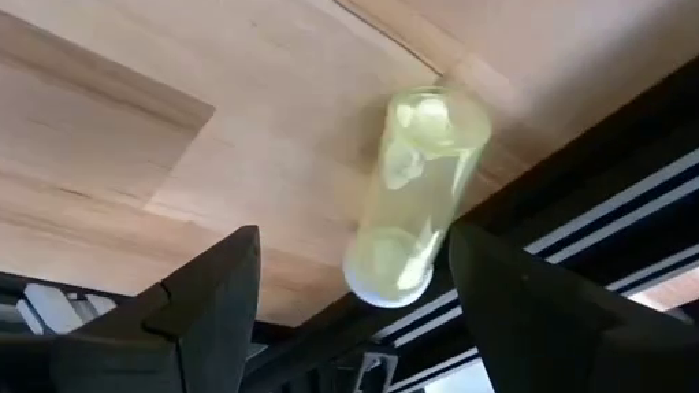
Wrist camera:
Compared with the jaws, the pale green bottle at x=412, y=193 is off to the right.
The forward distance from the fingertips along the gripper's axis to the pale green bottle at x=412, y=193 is 0.008 meters.
